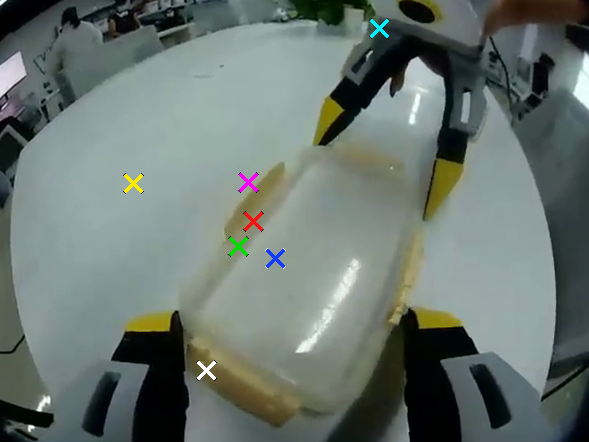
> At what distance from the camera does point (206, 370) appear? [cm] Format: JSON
{"result_cm": 9.7}
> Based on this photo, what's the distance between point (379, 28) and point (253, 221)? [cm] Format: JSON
{"result_cm": 17.7}
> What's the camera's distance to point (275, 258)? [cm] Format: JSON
{"result_cm": 14.4}
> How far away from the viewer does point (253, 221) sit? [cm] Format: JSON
{"result_cm": 15.8}
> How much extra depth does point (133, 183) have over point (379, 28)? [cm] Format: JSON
{"result_cm": 6.4}
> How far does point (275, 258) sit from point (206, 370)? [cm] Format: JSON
{"result_cm": 8.1}
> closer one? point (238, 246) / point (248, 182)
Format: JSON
{"result": "point (238, 246)"}
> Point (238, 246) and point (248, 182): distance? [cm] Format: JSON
{"result_cm": 5.9}
